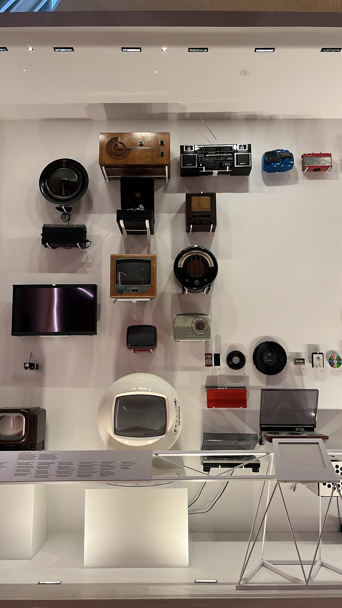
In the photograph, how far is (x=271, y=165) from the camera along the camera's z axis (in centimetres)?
371

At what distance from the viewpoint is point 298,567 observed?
2725 mm

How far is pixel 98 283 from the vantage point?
3.72 metres

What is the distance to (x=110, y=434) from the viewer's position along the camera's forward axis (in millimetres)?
2953

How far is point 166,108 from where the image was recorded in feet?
12.0

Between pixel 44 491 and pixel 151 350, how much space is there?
1.51 m

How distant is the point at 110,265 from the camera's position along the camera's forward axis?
357 centimetres

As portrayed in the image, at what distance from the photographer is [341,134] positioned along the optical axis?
12.7ft

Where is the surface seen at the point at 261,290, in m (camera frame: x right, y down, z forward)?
(0.85, -0.13, 3.70)

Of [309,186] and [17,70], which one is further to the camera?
[309,186]

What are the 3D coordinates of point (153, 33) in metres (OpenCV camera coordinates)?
(-0.11, -1.80, 2.63)

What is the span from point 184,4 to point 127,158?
120cm

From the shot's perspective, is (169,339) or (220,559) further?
(169,339)

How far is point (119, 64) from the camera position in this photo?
2.86m

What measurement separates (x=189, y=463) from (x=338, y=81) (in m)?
3.39

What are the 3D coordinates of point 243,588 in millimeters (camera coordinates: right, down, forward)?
(386, 1512, 2096)

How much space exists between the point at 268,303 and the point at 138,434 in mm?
1686

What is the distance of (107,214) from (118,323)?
105 cm

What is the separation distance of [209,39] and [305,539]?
3.98 m

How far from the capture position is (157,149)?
3434mm

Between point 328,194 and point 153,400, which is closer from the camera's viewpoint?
point 153,400
